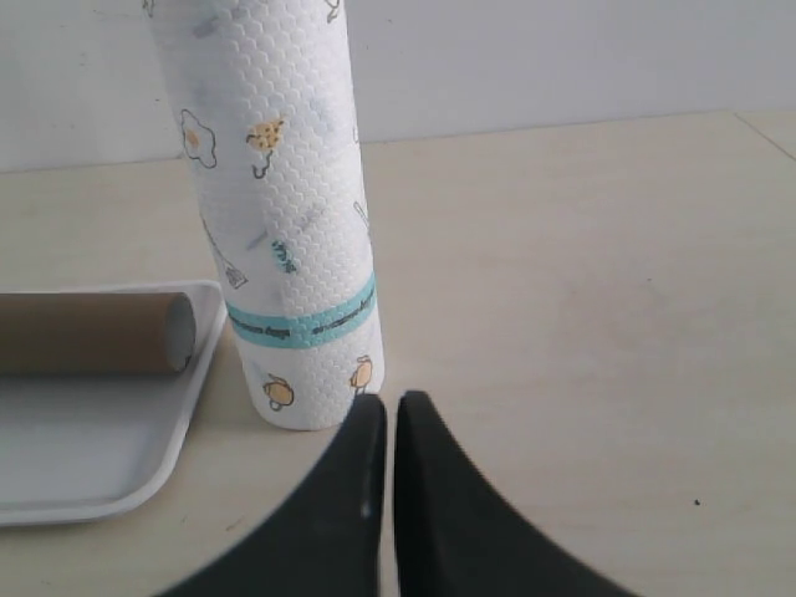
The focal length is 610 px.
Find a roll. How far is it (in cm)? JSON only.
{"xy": [255, 69], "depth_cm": 23.6}
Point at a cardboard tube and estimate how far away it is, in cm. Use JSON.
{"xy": [67, 332], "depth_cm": 37.1}
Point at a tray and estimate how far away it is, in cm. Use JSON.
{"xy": [90, 444], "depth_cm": 35.3}
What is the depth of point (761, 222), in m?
0.485
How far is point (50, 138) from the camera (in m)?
0.668
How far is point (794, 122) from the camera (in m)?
0.632
